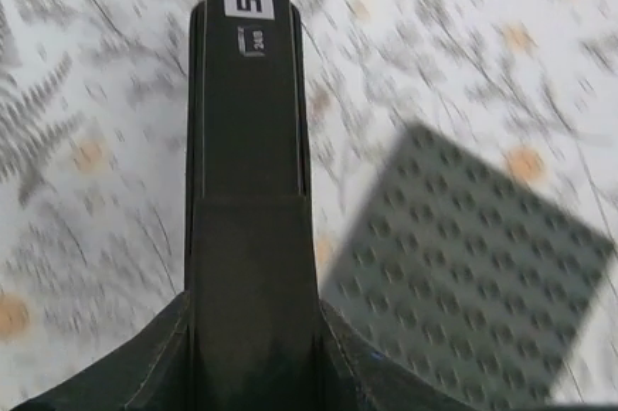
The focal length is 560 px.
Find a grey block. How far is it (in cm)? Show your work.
Location: (462, 274)
Edges: (361, 215), (573, 342)
Size in pixels = sqrt((573 - 361)^2 + (342 - 215)^2) = 247 px
Actual size ≈ 12.6 cm
Distance from the camera = focal length * actual size / size in pixels = 560 * 12.6 / 247 = 28.6 cm
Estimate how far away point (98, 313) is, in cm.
25.2
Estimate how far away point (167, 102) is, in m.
0.261
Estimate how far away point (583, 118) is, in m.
0.294
